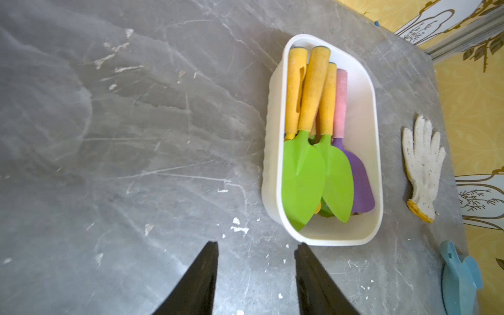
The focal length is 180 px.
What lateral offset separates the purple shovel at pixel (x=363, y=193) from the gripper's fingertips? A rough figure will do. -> About 6 inches right, I think.
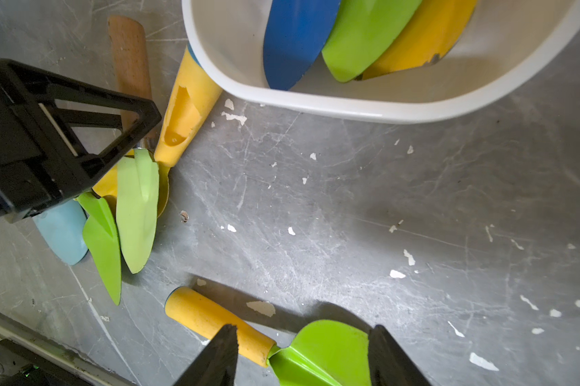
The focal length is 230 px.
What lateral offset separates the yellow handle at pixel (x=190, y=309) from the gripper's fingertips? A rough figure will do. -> About 3 inches left, I think.
